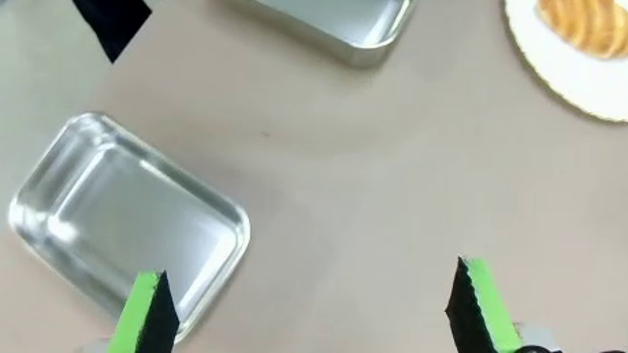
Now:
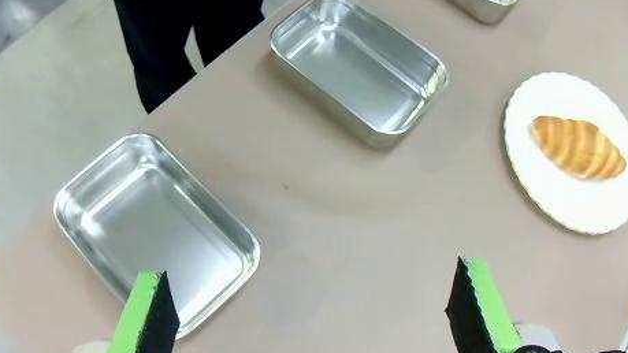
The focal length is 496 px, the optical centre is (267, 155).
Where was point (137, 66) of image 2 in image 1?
[97, 31]
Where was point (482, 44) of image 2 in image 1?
out of view
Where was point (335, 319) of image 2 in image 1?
[355, 277]
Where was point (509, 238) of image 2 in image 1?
[537, 142]
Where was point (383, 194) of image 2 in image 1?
[382, 119]
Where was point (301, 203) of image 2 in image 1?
[289, 148]
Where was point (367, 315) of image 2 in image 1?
[390, 265]
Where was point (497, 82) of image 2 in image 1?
out of view
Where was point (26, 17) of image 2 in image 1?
out of view
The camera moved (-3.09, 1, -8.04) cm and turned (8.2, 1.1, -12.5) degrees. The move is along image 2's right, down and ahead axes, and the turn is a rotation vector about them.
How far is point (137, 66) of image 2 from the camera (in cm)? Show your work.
Match in image 1: (97, 31)
Lens distortion: too large to triangulate
Depth ≈ 107.5 cm
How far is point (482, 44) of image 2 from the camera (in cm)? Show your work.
Match in image 1: out of view, so can't triangulate
Depth ≈ 62.1 cm
